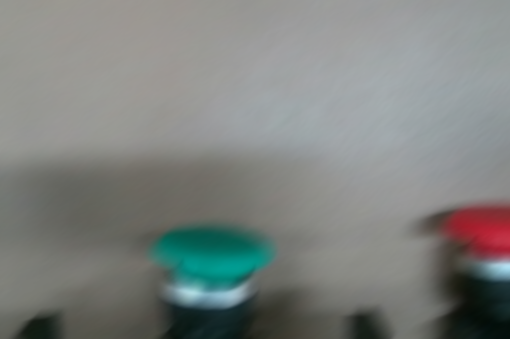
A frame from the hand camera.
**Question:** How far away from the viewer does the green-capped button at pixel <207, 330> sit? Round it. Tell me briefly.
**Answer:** I'd estimate 16cm.

